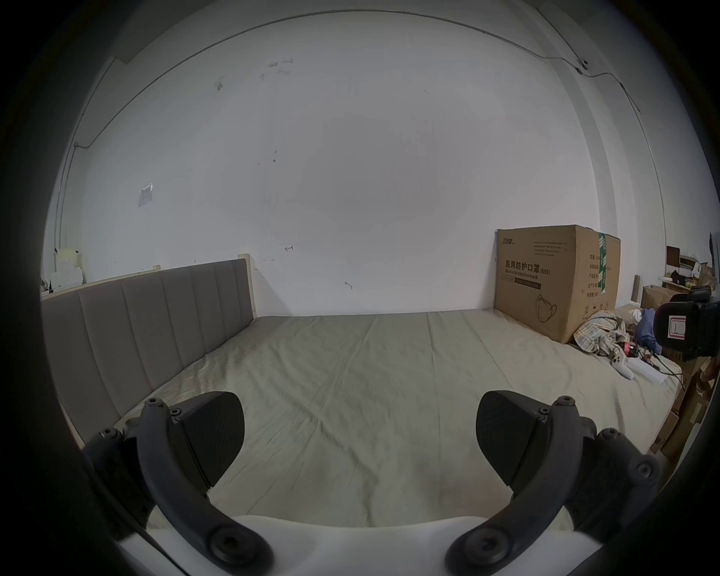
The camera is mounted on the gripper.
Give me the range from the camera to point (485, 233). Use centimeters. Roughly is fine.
111 cm

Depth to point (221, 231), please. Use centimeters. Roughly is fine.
110 cm

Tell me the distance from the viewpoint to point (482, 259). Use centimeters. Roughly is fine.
114 cm

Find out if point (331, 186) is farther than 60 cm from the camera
yes

